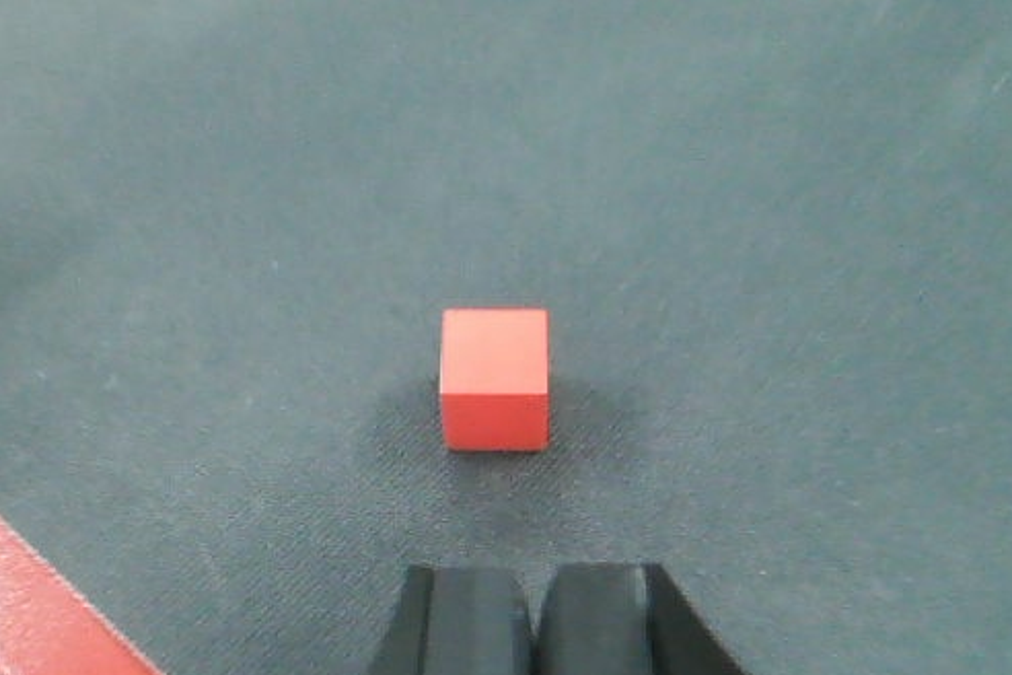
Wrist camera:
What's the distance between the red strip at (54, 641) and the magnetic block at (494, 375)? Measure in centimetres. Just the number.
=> 15.5
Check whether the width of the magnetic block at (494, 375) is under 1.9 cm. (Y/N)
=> N.
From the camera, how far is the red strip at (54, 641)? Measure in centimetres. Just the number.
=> 30.7
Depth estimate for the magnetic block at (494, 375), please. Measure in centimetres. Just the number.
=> 32.6
